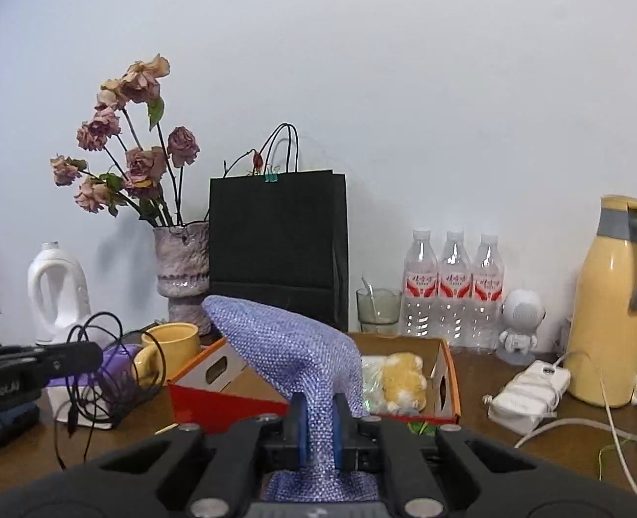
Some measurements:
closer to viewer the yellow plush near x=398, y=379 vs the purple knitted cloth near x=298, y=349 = purple knitted cloth
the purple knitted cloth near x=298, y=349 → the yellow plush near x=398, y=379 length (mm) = 339
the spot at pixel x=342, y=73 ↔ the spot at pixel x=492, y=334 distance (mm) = 592
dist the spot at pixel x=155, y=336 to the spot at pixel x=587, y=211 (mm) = 835
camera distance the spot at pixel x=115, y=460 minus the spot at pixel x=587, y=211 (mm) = -509
